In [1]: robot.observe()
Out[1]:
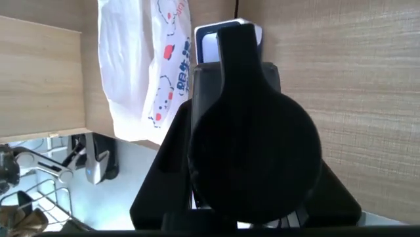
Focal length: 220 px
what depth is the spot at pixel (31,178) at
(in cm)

257.1cm

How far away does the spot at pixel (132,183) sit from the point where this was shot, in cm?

170.7cm

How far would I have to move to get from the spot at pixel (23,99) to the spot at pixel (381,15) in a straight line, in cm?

82.3cm

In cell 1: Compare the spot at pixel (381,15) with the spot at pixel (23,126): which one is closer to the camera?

the spot at pixel (381,15)

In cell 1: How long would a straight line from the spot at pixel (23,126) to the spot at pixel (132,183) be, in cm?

120.0cm

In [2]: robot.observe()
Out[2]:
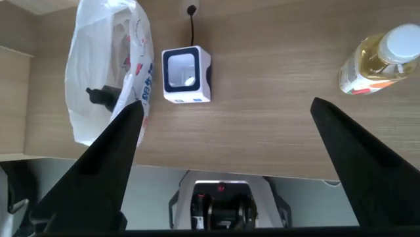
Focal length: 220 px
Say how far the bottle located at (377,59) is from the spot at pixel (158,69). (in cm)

44.1cm

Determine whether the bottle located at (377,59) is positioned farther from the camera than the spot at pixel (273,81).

no

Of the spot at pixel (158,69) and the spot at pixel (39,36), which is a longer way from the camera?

the spot at pixel (39,36)

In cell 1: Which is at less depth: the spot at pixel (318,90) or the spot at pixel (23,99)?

the spot at pixel (318,90)

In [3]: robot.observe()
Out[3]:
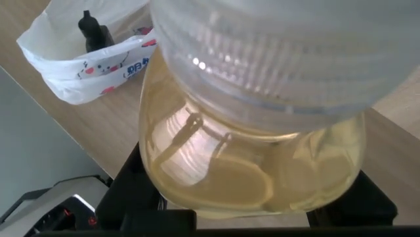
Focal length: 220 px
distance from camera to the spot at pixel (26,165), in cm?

101.6cm

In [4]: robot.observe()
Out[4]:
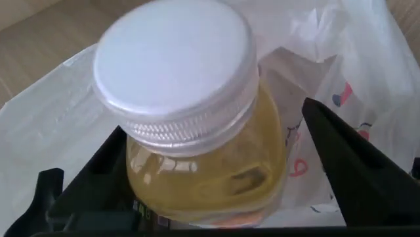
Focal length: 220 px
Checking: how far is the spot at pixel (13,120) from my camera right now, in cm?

16.2cm

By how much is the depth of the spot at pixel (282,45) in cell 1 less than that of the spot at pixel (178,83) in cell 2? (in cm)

12.6cm

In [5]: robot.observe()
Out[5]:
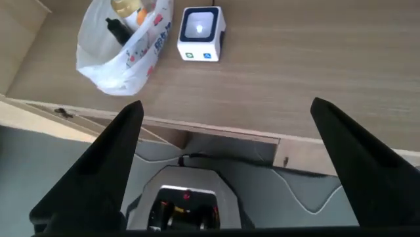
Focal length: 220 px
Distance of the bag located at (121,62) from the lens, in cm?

47.7cm

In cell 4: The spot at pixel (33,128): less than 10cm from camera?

no

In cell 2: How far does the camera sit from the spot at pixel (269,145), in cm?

43.0cm

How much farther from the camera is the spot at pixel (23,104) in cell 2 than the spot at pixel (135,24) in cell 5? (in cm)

21.7cm

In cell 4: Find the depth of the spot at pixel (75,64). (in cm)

17.4cm

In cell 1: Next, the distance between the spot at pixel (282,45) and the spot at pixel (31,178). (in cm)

329.2cm

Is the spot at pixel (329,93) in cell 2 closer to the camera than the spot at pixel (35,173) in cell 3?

yes

